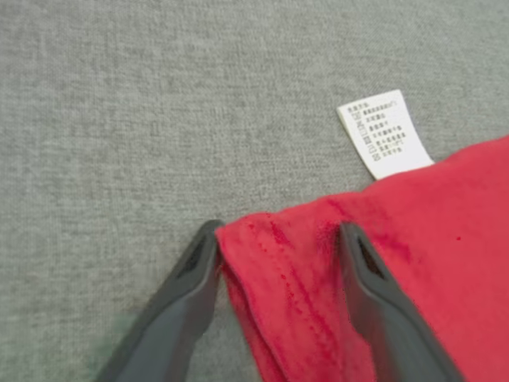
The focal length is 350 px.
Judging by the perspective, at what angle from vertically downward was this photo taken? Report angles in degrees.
28
